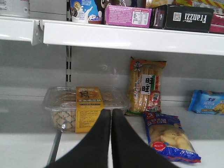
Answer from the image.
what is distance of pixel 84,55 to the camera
Approximately 24.5 inches.
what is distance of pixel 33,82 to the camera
Approximately 25.4 inches.
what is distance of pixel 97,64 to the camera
Approximately 25.1 inches.
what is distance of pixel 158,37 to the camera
Approximately 10.0 inches.
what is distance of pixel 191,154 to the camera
Approximately 15.8 inches.
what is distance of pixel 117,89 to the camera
Approximately 24.4 inches.
